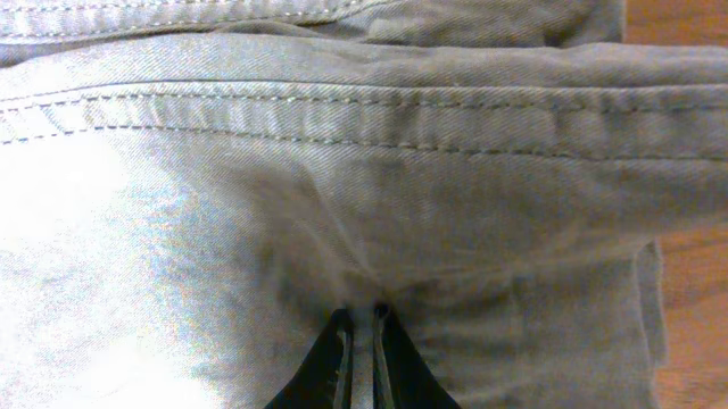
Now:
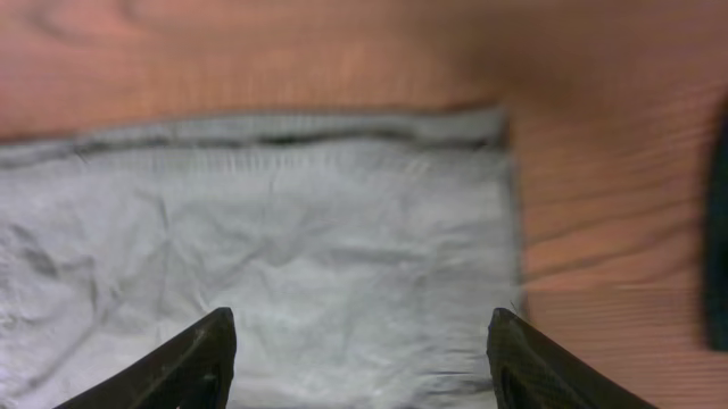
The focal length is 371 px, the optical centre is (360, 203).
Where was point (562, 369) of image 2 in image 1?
on the gripper
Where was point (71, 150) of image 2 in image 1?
out of view
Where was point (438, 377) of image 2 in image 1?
out of view
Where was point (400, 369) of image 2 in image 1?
out of view
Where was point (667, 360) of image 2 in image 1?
out of view
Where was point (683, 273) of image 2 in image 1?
out of view
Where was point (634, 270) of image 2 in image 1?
out of view
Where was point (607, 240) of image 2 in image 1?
out of view
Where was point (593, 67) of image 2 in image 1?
out of view
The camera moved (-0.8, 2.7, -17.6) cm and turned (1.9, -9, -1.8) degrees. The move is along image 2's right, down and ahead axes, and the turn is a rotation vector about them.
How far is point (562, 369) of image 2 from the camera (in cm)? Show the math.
Same point in image 1: it moves with the camera, so can't triangulate
Depth by eye ≈ 6.4 cm
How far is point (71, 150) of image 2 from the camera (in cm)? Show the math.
Same point in image 1: out of view, so can't triangulate
Depth by eye ≈ 32.0 cm
